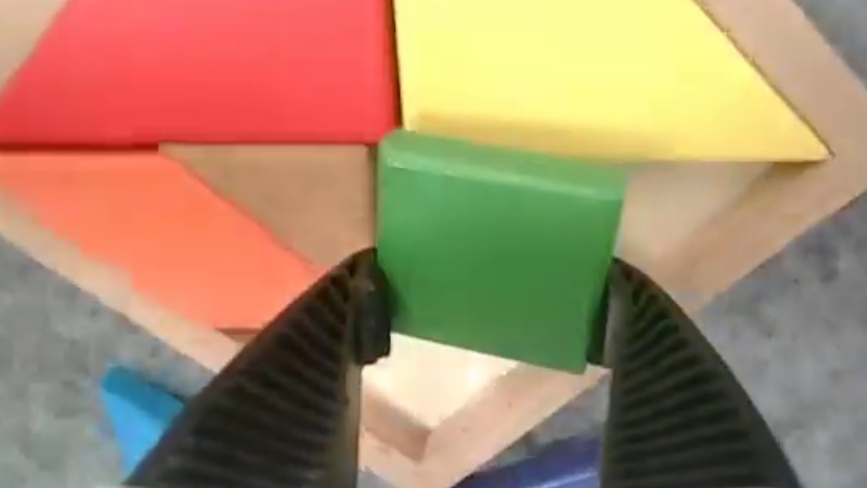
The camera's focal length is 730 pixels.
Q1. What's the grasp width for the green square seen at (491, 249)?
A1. ~36 millimetres

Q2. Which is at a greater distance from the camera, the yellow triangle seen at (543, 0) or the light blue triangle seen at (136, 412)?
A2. The light blue triangle

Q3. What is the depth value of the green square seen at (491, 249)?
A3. ~114 millimetres

